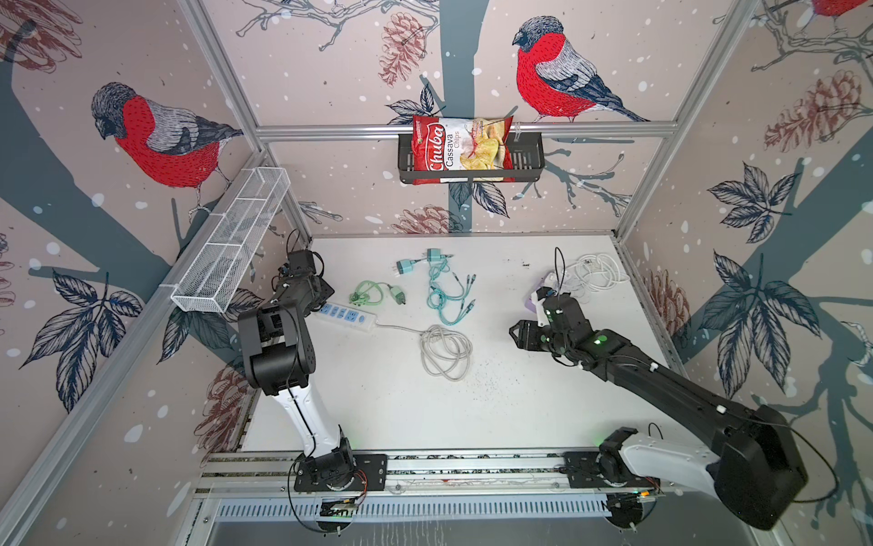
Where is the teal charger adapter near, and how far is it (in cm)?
(403, 267), 111.8 cm
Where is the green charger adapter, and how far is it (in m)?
(398, 296), 1.025 m
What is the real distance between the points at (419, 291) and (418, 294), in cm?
1.1
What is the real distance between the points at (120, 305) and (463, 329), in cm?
76.0
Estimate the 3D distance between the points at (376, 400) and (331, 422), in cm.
20.8
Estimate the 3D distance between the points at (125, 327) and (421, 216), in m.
0.86
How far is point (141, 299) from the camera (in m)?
0.62
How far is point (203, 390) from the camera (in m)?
0.77
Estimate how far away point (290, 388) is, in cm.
54.0
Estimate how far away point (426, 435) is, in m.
0.80
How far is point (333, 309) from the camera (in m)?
1.01
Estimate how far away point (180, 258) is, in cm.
69.7
